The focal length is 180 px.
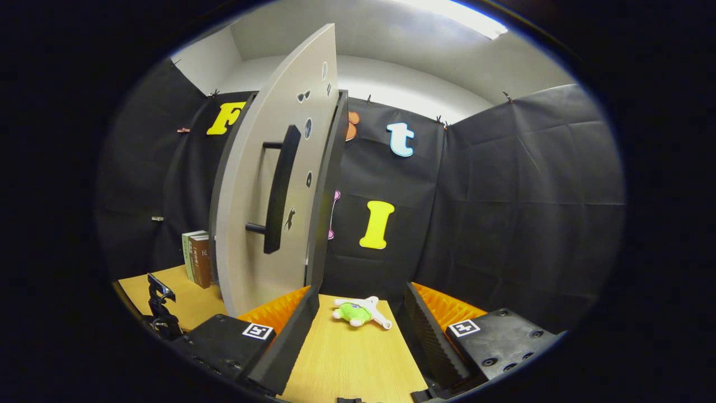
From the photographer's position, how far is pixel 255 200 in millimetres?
168

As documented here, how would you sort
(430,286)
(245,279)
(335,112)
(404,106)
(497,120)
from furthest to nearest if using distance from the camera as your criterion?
1. (404,106)
2. (430,286)
3. (497,120)
4. (335,112)
5. (245,279)

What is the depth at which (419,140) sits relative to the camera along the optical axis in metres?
1.054

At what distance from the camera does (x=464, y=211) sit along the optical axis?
32.70 inches

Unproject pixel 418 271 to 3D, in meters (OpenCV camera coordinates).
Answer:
(0.385, 0.477, 1.044)

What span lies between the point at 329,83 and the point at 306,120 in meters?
0.178

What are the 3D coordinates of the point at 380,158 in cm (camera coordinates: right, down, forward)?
(12.7, -31.6, 100.8)

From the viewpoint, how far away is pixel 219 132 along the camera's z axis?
2.539ft

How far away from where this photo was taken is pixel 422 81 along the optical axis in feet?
3.674

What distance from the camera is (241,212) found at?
14.3 cm

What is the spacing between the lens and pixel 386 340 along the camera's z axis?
46.7 centimetres

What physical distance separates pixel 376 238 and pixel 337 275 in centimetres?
34.2

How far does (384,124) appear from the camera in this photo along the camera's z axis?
3.314 feet

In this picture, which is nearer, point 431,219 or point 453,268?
point 453,268

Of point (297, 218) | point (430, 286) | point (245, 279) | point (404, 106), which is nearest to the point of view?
point (245, 279)

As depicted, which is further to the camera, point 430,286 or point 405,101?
point 405,101

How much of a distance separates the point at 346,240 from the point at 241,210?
86.6cm

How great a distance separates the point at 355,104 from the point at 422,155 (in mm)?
564

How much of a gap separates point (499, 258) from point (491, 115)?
83.6 cm

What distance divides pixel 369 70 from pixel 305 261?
1.565 m

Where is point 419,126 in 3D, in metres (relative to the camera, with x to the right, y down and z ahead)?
(0.407, -0.605, 1.056)

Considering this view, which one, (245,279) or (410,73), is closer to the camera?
(245,279)

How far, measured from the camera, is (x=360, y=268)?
1.002 meters
